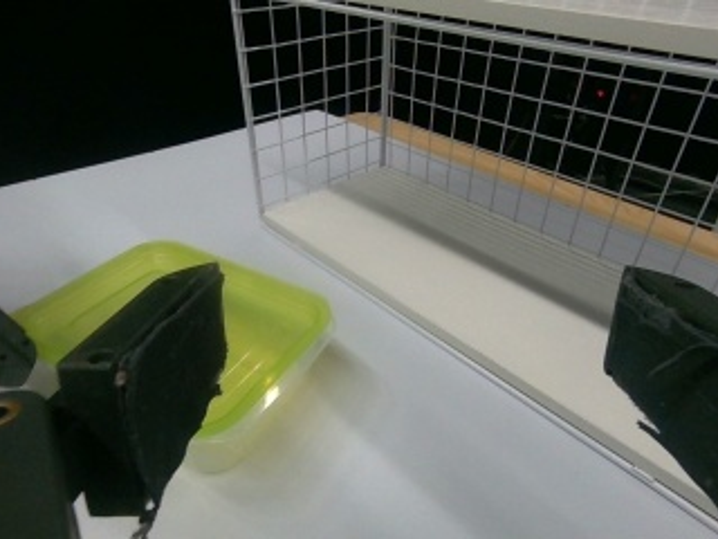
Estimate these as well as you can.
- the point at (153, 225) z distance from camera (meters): 0.442
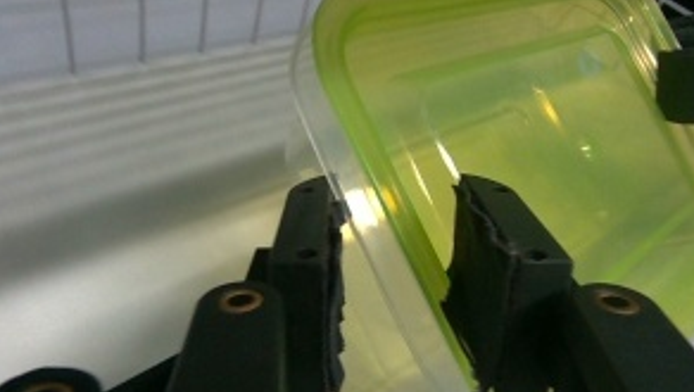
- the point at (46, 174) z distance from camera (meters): 0.156
